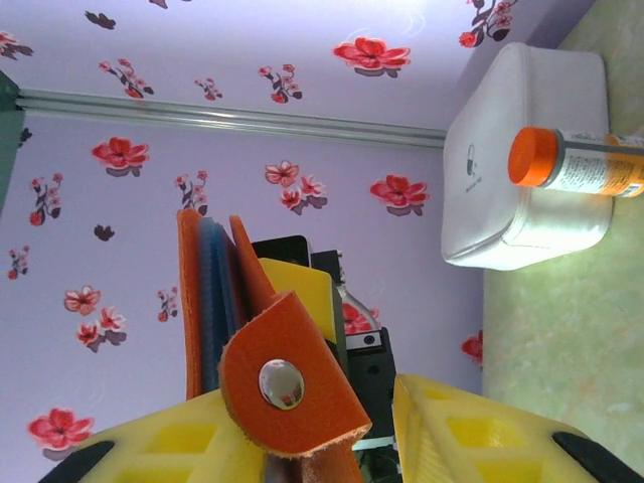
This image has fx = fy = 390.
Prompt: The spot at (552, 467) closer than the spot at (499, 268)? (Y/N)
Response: Y

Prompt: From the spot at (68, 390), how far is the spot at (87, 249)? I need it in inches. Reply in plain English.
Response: 10.5 inches or so.

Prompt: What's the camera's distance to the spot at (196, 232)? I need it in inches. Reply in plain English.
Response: It's 4.4 inches away.

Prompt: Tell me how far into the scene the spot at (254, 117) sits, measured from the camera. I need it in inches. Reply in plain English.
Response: It's about 31.8 inches away.

